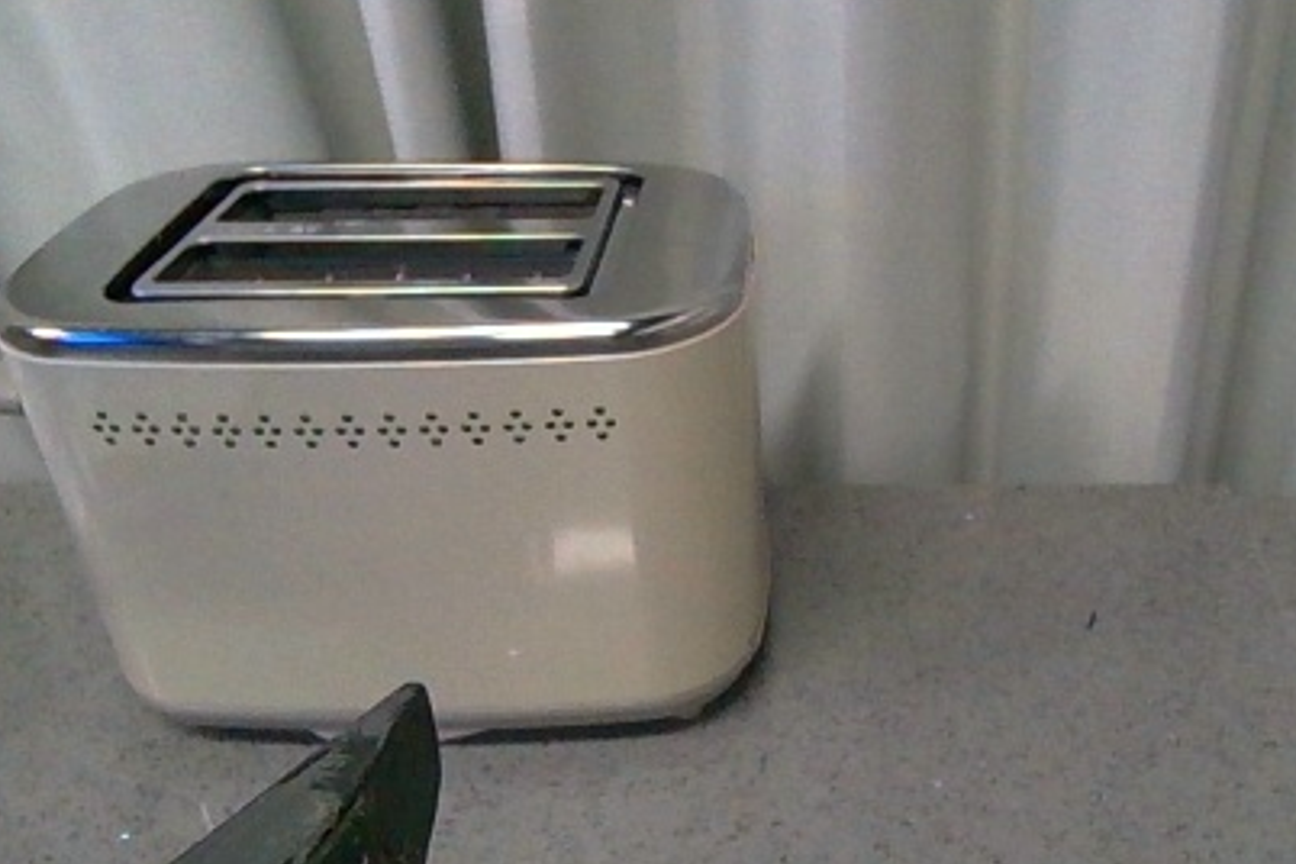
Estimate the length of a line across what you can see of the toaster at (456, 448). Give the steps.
True size ~ 24.0 cm
Edge pixels: (45, 462), (760, 438)
Apparent size = sqrt((760 - 45)**2 + (462 - 438)**2) = 715 px
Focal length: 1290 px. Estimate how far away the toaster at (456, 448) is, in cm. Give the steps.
Depth = focal length * true size / apparent size = 1290 * 24.0 / 715 = 43.3 cm
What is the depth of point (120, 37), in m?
0.530
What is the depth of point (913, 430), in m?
0.671
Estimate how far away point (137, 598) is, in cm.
45.0
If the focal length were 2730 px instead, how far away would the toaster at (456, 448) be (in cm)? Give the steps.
Depth = focal length * true size / apparent size = 2730 * 24.0 / 715 = 91.6 cm
